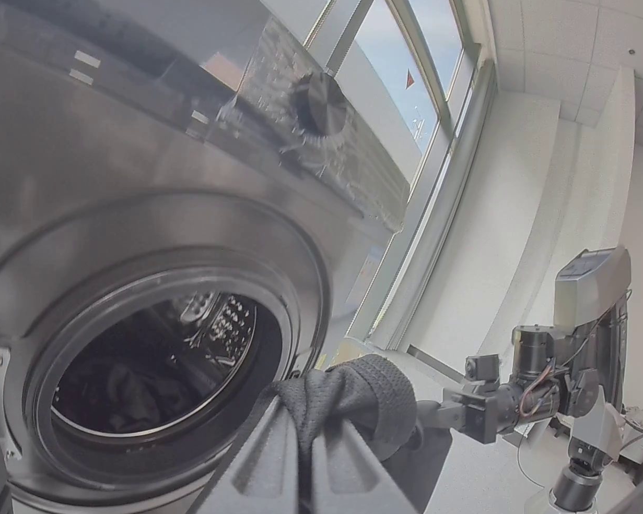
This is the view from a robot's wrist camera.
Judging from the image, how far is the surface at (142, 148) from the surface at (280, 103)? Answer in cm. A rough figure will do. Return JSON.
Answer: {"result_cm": 11}
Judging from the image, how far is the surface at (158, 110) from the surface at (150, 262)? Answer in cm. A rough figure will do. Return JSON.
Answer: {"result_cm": 11}
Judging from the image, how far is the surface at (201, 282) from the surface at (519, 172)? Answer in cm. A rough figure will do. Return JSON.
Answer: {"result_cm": 277}
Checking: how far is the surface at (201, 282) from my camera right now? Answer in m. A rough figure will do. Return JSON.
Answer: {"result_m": 0.21}
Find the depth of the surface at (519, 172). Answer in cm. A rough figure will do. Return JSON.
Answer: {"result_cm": 209}
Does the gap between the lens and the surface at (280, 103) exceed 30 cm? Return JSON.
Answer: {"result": false}
